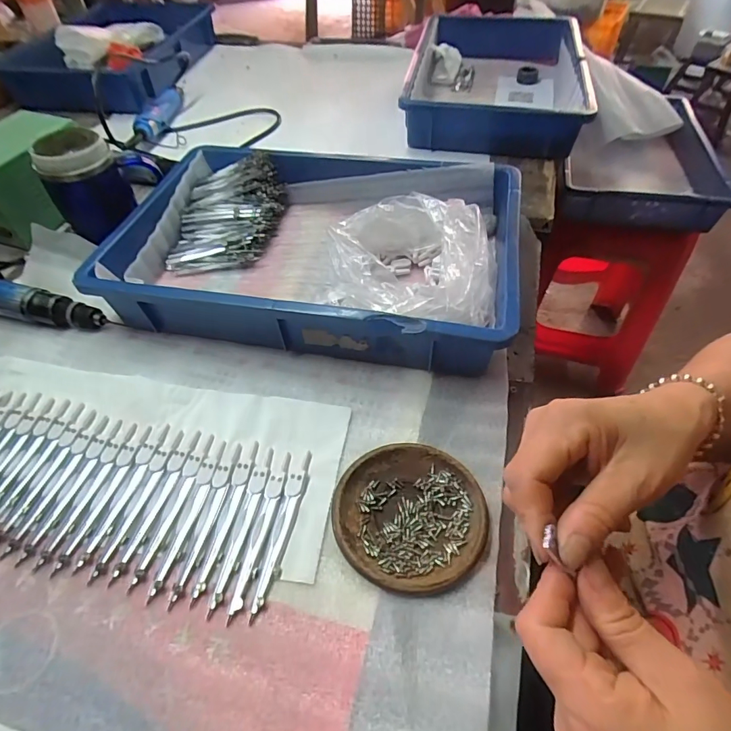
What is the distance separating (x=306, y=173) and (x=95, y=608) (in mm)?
521

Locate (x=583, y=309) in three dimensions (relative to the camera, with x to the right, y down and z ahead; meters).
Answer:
(0.694, -0.178, 1.397)

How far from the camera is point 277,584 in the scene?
1.062 feet

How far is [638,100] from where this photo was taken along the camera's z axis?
3.336ft

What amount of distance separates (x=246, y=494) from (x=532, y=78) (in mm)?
913

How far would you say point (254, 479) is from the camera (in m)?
0.369

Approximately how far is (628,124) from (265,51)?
90.2cm

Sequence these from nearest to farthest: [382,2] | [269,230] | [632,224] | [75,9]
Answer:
[269,230], [632,224], [75,9], [382,2]

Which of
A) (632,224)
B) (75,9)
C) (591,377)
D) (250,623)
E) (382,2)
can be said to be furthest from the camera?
(382,2)

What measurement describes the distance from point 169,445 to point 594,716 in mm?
353

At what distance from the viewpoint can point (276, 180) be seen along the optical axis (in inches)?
23.08

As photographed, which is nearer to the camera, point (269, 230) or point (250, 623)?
point (250, 623)

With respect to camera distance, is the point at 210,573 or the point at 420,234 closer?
the point at 210,573

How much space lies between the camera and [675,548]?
0.294 metres

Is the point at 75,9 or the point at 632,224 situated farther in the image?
the point at 75,9

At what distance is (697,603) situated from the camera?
27.1 cm

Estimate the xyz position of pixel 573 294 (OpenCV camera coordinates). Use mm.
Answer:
(669, -230, 1413)

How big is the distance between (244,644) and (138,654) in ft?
0.237

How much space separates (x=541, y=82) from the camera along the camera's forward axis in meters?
0.836

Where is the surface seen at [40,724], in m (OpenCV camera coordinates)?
(-0.205, 0.226, 0.276)

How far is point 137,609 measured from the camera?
1.044 feet

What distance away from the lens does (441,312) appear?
1.255 ft

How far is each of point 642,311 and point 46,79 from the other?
4.393 feet
